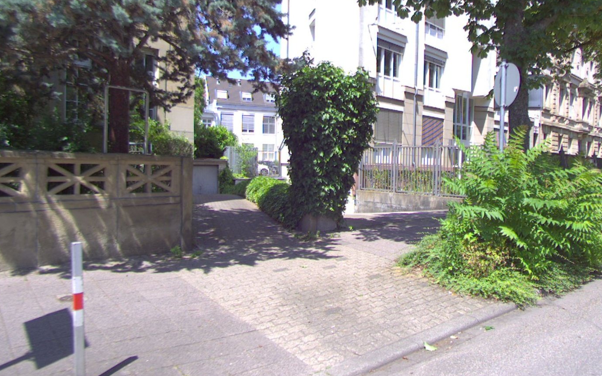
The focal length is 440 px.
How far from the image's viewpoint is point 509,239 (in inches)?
219

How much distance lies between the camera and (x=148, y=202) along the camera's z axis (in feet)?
21.1

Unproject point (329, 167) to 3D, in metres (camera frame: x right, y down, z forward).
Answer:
(0.54, -0.37, 8.23)

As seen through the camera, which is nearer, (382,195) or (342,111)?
(342,111)

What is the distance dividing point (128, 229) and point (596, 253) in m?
7.00

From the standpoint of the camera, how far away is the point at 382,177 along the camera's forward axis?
58.3ft

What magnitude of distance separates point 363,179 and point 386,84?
4545 millimetres

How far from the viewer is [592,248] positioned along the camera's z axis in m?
6.04

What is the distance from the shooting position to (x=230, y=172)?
3038cm

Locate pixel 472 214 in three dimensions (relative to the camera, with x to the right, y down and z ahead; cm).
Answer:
(228, 33, 564)

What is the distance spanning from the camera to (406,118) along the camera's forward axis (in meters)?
20.5

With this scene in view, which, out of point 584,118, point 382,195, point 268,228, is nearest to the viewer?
point 268,228

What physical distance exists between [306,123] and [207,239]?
2.64 m

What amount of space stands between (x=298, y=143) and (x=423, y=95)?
50.1ft

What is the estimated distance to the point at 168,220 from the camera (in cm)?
661

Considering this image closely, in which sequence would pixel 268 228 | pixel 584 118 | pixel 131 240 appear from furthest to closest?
pixel 584 118 → pixel 268 228 → pixel 131 240

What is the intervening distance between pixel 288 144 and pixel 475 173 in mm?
4059

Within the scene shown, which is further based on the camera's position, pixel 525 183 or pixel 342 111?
pixel 342 111

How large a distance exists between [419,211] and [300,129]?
6.38 m

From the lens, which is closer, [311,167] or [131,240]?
[131,240]

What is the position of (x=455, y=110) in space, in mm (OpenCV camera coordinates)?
(9003, -4329, 24746)

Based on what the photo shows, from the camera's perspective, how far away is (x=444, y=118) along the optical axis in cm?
2281

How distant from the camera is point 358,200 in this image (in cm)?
1798
